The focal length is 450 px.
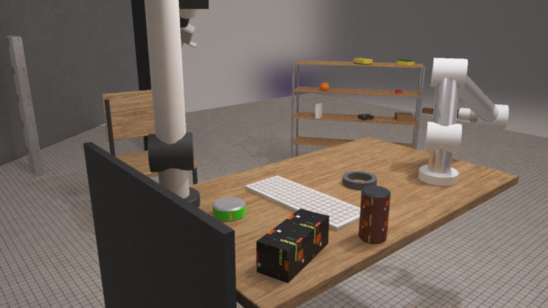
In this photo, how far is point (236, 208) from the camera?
3.707 ft

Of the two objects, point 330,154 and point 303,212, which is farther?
point 330,154

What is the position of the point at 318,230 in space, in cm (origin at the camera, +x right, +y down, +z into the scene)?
(9.6, 16.6, 96.2)

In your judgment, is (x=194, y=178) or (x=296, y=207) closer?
(x=296, y=207)

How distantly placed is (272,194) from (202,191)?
0.707ft

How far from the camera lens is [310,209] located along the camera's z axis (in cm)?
116.2

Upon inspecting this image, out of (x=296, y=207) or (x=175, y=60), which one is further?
(x=296, y=207)

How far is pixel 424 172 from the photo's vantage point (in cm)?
138.7

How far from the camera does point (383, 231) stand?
1.017 meters

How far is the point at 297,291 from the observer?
2.794 feet

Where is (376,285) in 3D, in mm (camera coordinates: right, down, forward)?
(519, 668, 2256)

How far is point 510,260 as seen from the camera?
2487 millimetres

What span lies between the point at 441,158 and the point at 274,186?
1.701 ft

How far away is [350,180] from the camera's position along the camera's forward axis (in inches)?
52.95

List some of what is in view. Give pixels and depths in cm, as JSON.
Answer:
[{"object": "can", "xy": [374, 214], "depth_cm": 100.0}, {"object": "box", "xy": [292, 245], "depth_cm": 87.6}]

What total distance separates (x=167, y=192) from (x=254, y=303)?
260 mm

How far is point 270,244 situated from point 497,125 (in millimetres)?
1176

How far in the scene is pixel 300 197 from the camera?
124.2 cm
